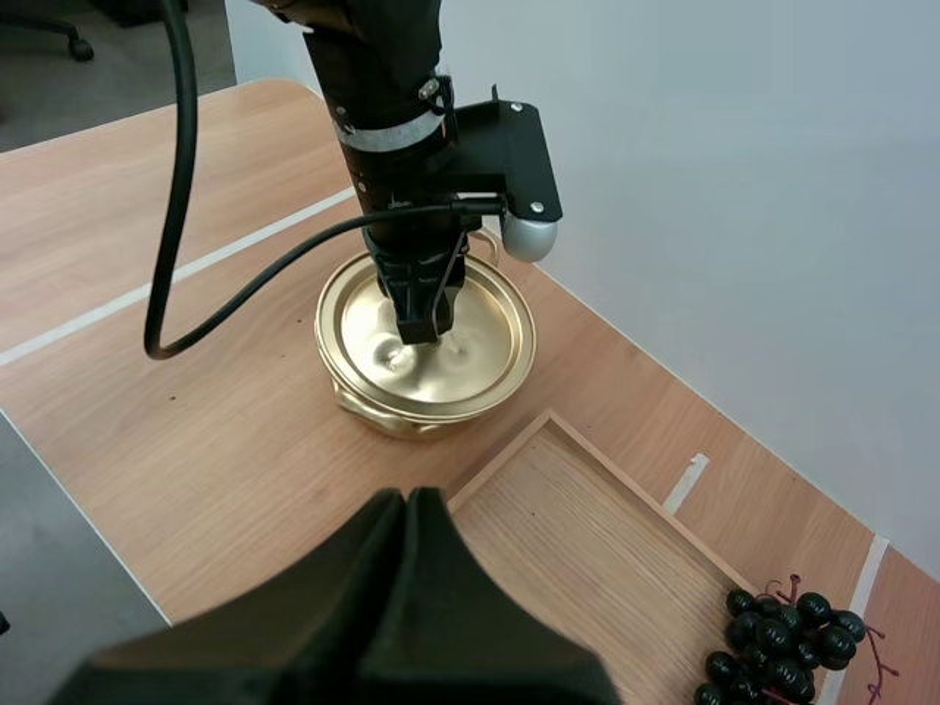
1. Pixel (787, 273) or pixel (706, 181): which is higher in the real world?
It's pixel (706, 181).
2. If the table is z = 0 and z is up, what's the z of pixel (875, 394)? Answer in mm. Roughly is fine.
Its height is 117 millimetres.
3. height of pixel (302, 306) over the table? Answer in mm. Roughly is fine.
Its height is 0 millimetres.
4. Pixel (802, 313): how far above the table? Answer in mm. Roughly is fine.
It's 137 millimetres up.
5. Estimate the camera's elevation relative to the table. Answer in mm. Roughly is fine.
It's 413 millimetres up.
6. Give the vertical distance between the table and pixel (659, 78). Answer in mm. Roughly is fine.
It's 229 millimetres up.
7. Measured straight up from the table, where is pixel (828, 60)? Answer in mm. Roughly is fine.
Its height is 291 millimetres.
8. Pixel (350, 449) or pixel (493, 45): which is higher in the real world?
It's pixel (493, 45).
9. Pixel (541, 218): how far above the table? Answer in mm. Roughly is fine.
Its height is 238 millimetres.
